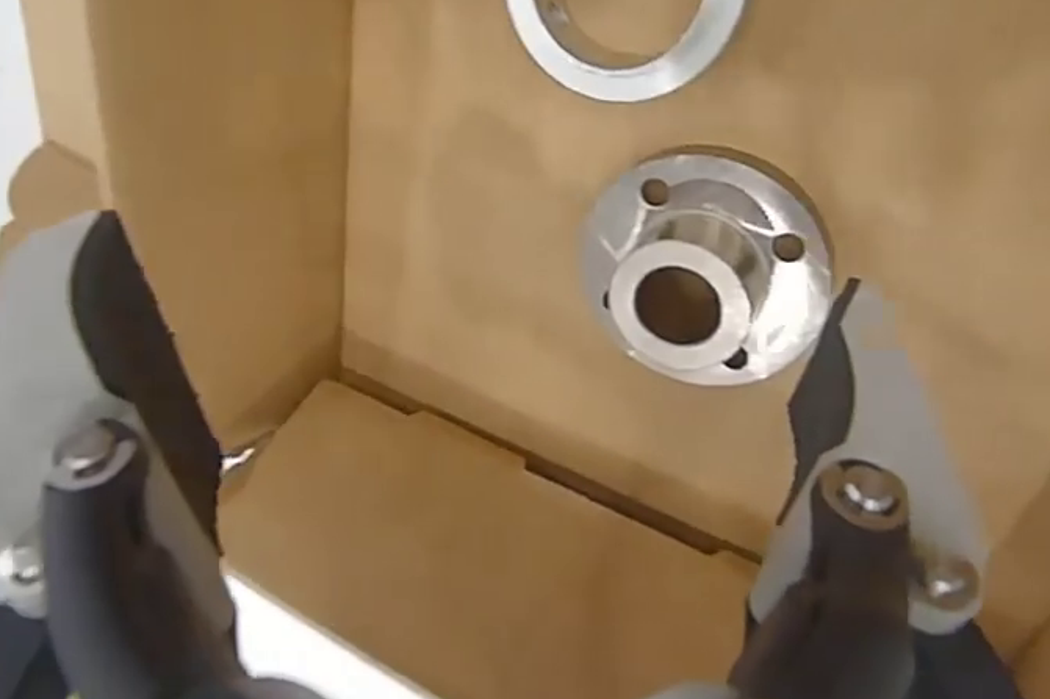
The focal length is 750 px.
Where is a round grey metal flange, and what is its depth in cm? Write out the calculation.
Location: (704, 265)
Endpoints: (581, 268), (831, 268)
Size in pixels = 831 − 581 = 250 px
Physical size ≈ 5.4 cm
Depth = focal length × physical size / size in pixels = 750 × 5.4 / 250 = 16.2 cm
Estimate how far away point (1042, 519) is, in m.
0.156
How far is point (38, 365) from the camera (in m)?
0.085
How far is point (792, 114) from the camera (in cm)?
14.9
